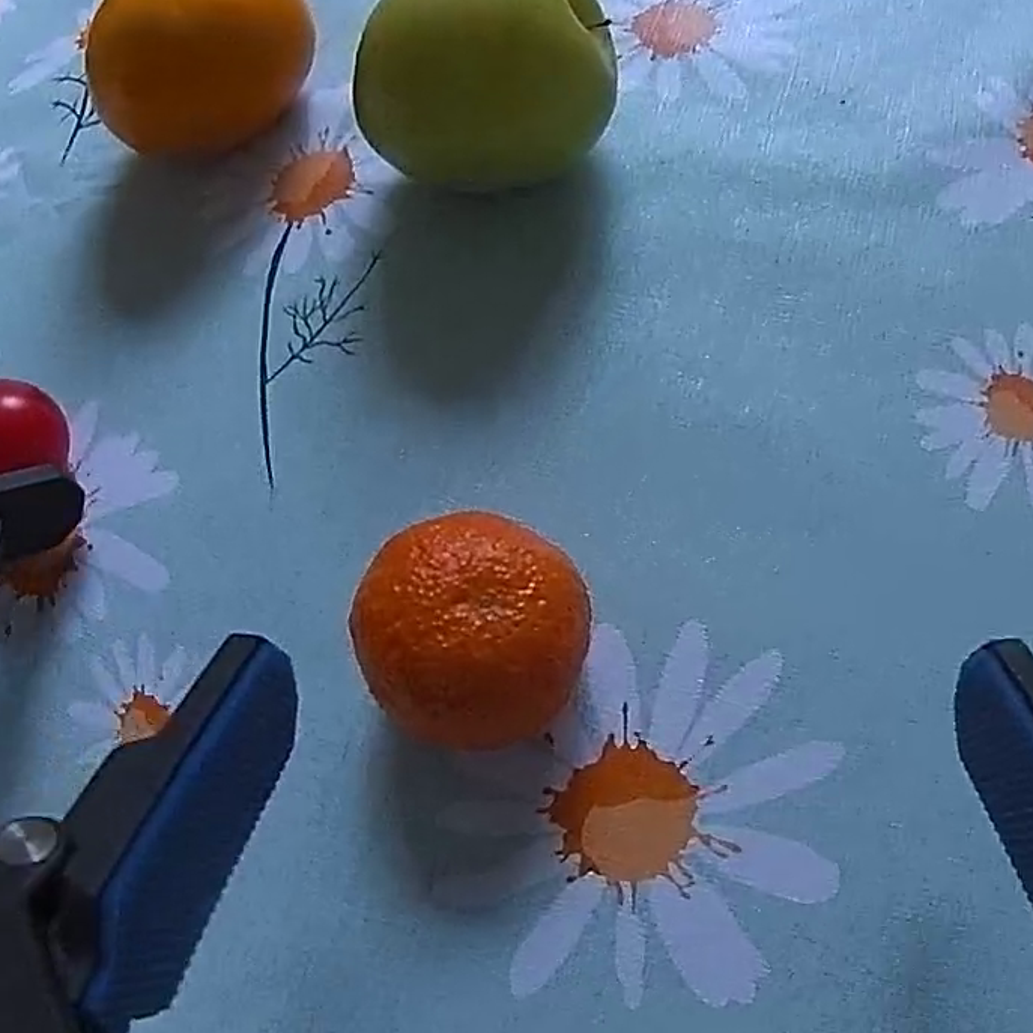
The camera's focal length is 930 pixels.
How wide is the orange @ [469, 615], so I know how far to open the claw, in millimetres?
I'd put it at 35 mm.
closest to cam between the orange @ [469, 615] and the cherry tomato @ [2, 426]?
The orange is in front.
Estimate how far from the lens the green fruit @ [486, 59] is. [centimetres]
Approximately 16.1 cm.
